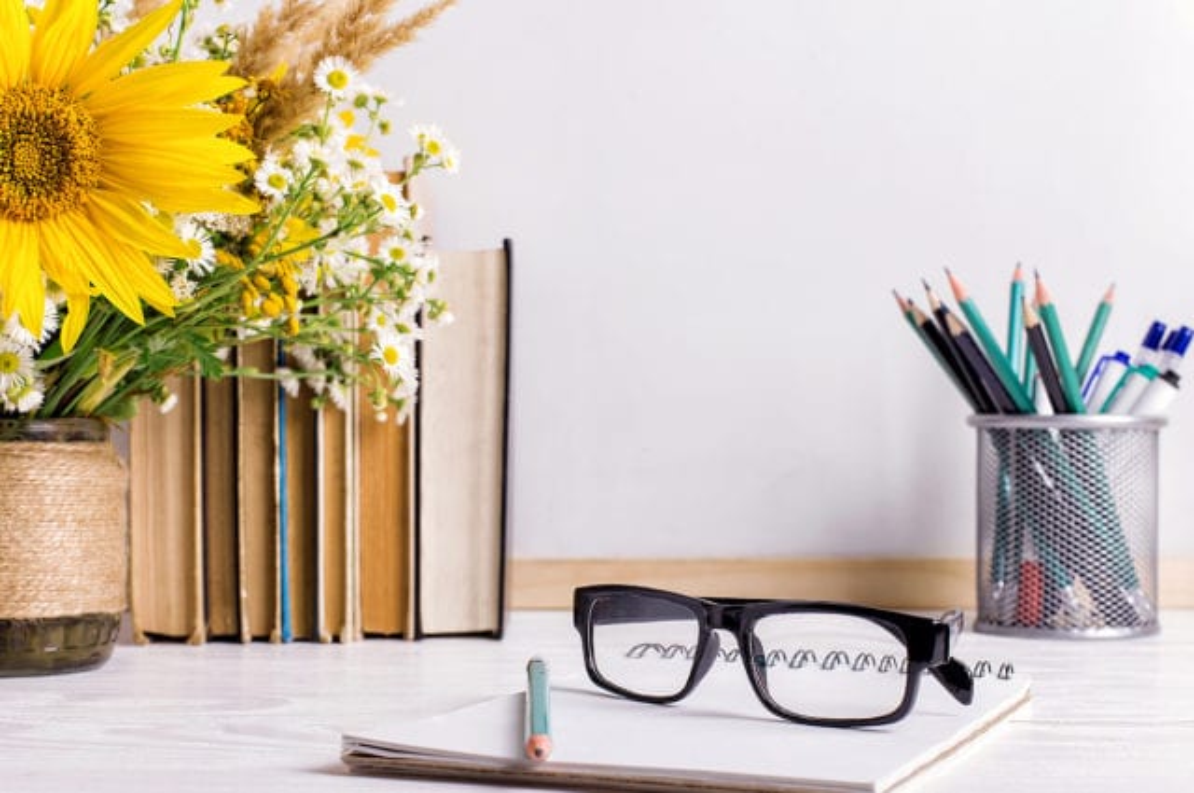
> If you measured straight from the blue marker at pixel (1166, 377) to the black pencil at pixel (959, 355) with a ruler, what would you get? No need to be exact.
Approximately 4 in
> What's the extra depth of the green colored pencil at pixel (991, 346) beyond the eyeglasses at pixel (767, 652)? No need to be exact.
Approximately 9 in
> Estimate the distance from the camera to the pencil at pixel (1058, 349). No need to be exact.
Approximately 40 in
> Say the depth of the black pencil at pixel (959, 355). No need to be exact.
Approximately 40 in
